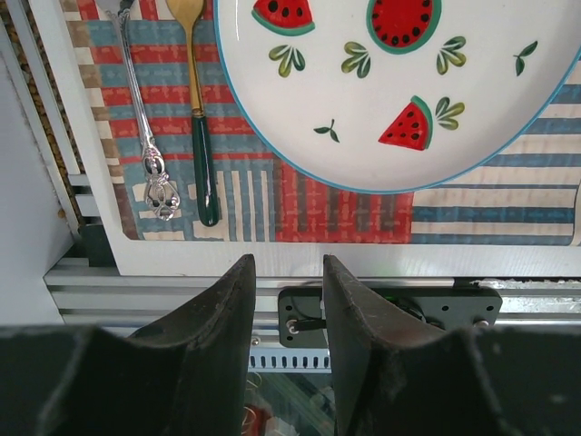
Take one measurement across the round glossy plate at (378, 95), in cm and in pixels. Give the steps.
Actual size ≈ 19.0 cm
Edge pixels: (235, 96), (551, 96)
Size in the image = 551 - 235 = 316 px
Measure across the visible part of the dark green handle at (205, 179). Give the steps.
Actual size ≈ 8.1 cm
Edge pixels: (199, 116), (210, 226)
Size in the image = √((210 - 199)² + (226 - 116)²) = 111 px
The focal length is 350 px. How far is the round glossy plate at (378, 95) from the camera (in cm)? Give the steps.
Depth = focal length × actual size / size in the image = 350 × 19.0 / 316 = 21.0 cm
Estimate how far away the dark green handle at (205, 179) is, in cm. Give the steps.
Depth = focal length × actual size / size in the image = 350 × 8.1 / 111 = 25.5 cm
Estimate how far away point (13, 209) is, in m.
0.29
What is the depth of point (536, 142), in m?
0.24
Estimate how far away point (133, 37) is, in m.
0.22
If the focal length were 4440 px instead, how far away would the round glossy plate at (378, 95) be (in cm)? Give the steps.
Depth = focal length × actual size / size in the image = 4440 × 19.0 / 316 = 267.0 cm
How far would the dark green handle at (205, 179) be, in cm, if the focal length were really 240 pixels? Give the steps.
Depth = focal length × actual size / size in the image = 240 × 8.1 / 111 = 17.5 cm
